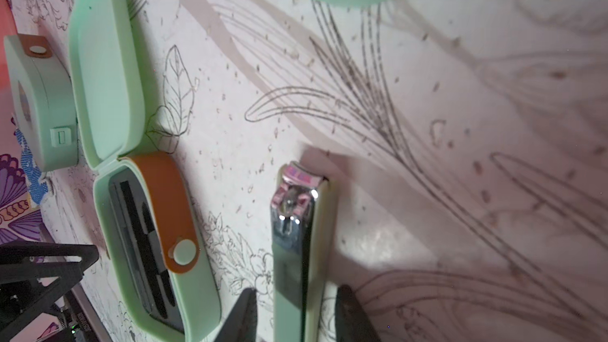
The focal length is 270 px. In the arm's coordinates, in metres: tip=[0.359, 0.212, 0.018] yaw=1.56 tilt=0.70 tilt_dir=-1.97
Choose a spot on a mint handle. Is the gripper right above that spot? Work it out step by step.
Mint handle: pixel (295, 247)
Where the gripper would land: (300, 302)
Error right in the picture ≈ 0.001 m
Error up in the picture ≈ 0.023 m
Picture right, in the arm's axes = (cos(yaw), sin(yaw)) = (cos(1.56), sin(1.56)) = (0.011, 1.000)
Picture up, in the arm's axes = (-sin(yaw), cos(yaw)) = (-1.000, 0.011)
Move = error right × picture right + error up × picture up = 0.001 × (0.011, 1.000) + 0.023 × (-1.000, 0.011) = (-0.023, 0.001) m
Goal = tip + move = (0.359, 0.212) + (-0.023, 0.001) = (0.336, 0.213) m
Distance to move = √((-0.023)² + 0.001²) = 0.023 m
Lined up (within 0.02 m)? 0.023 ≥ 0.02, so no
